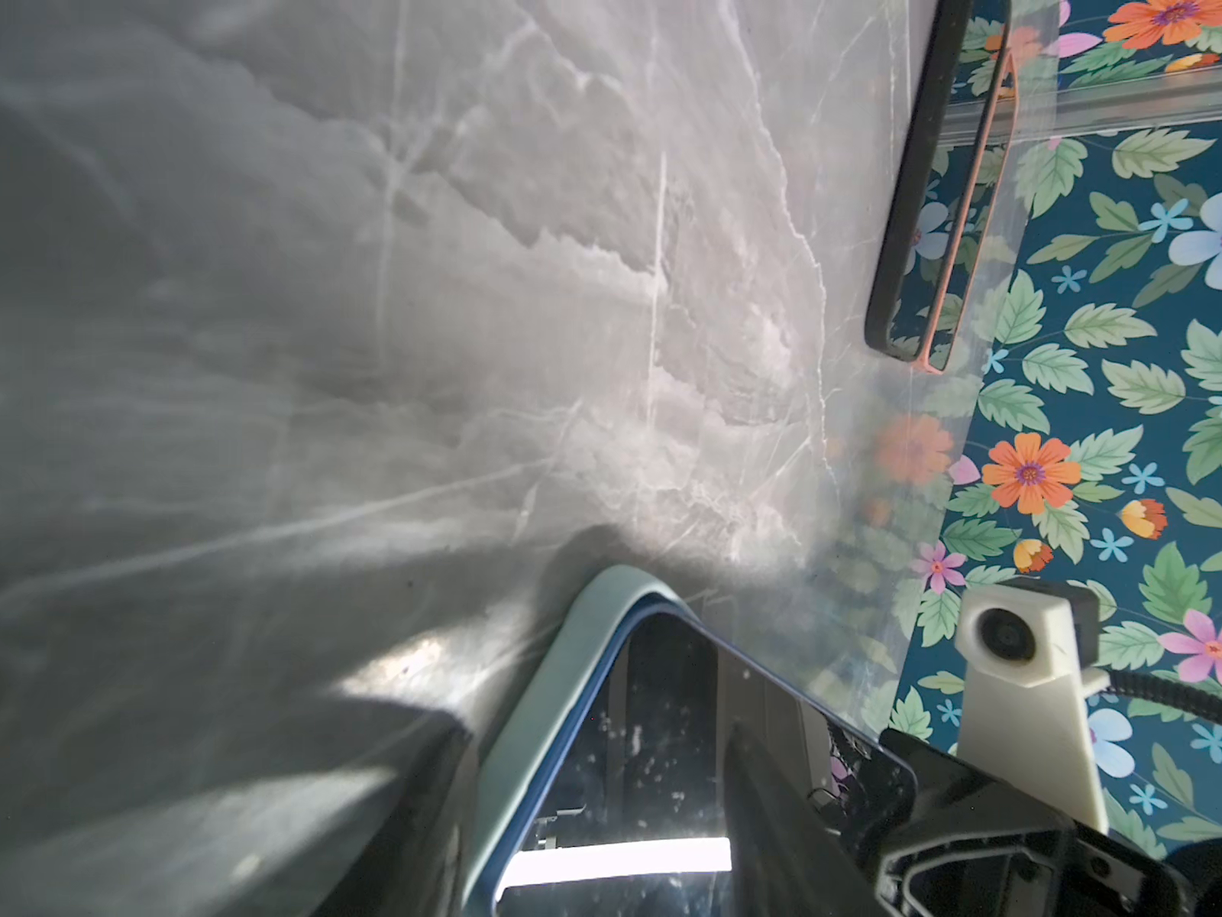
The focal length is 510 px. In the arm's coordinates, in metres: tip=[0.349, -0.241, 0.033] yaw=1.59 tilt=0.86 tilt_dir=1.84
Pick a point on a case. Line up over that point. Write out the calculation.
Case: pixel (559, 675)
Going straight down, the gripper lands at: (593, 755)
Gap right in the picture ≈ 0.002 m
Gap up in the picture ≈ 0.010 m
Picture right, in the arm's axes = (cos(yaw), sin(yaw)) = (cos(1.59), sin(1.59)) = (-0.019, 1.000)
Picture up, in the arm's axes = (-sin(yaw), cos(yaw)) = (-1.000, -0.019)
Move = gap right × picture right + gap up × picture up = 0.002 × (-0.019, 1.000) + 0.010 × (-1.000, -0.019) = (-0.010, 0.002) m
Goal = tip + move = (0.349, -0.241) + (-0.010, 0.002) = (0.339, -0.239) m
Distance to move = √((-0.010)² + 0.002²) = 0.010 m
Lined up before the move (within 0.02 m)? 0.010 < 0.02, so yes
